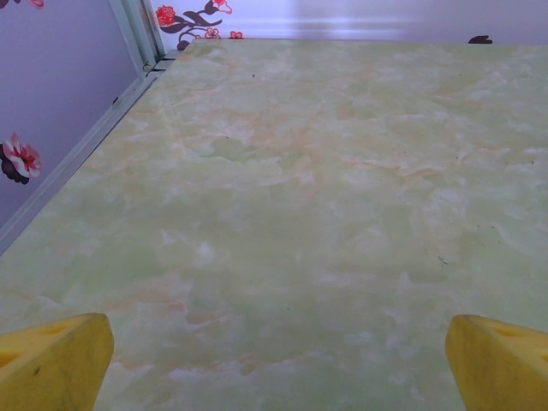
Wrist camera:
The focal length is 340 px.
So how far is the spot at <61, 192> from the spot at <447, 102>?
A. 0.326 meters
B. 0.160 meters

A.

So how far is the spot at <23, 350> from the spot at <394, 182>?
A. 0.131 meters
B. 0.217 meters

B.

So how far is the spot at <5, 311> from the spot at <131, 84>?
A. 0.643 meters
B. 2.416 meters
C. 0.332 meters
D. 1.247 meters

C.

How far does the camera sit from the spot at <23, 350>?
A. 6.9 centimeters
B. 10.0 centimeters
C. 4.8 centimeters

A.

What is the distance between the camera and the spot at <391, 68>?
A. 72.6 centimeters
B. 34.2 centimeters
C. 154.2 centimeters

B.

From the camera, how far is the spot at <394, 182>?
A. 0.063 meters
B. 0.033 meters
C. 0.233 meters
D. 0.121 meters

C.

